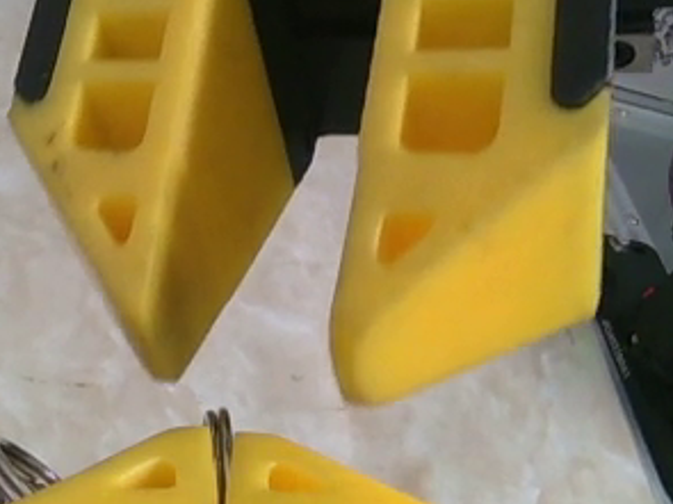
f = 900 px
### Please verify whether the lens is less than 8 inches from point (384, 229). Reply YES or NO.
YES

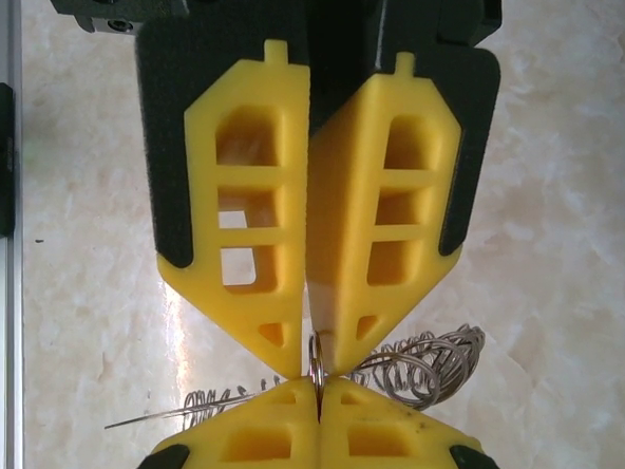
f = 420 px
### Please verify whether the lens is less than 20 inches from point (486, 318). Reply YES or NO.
YES

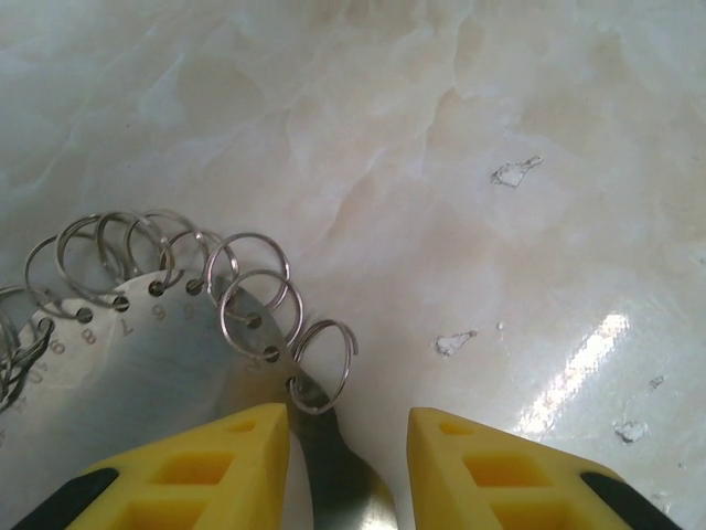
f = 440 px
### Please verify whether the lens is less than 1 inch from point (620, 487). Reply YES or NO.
NO

